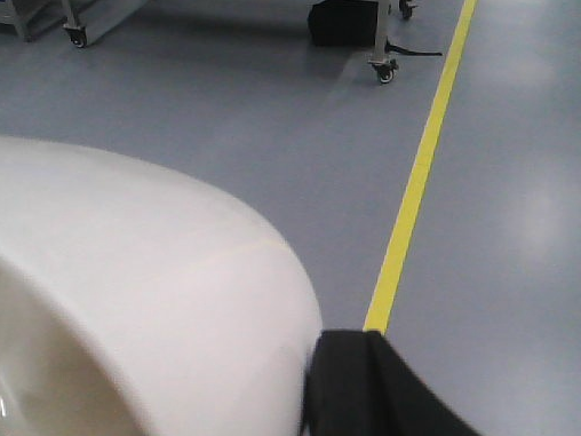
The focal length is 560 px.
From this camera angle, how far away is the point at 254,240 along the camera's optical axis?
0.116 m

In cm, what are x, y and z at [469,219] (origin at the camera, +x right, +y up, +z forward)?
(50.8, -0.3, 161.4)

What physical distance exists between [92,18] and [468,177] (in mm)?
1994

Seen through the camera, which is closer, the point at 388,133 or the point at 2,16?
the point at 388,133

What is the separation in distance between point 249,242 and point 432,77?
7.396 feet

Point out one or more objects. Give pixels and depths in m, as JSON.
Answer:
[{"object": "cream-white smooth plastic bin", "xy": [152, 307], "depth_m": 0.083}]

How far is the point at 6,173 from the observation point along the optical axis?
90mm

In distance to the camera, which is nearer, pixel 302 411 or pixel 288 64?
pixel 302 411

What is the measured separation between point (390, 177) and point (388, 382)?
1.698 meters

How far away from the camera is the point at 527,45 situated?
7.893 feet

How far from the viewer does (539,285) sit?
4.666ft

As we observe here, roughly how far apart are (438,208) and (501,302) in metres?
0.365

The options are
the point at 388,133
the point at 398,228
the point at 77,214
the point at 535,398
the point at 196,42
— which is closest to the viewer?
the point at 77,214

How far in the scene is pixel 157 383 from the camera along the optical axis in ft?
0.253

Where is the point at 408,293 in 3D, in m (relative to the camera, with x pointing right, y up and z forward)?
(0.294, -0.188, 1.411)

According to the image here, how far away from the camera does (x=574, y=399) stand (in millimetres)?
1184

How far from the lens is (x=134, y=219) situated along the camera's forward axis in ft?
0.310

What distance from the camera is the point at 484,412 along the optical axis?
3.828ft
